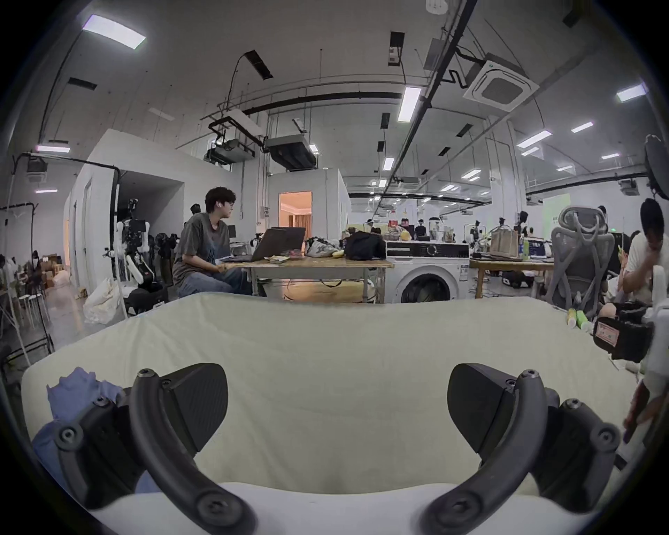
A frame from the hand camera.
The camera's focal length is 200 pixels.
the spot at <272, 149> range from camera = 4.51 metres
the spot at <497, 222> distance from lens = 4.79 metres
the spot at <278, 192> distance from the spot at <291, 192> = 0.45 metres
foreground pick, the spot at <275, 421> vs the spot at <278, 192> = the spot at <275, 421>
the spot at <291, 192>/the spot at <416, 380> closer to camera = the spot at <416, 380>
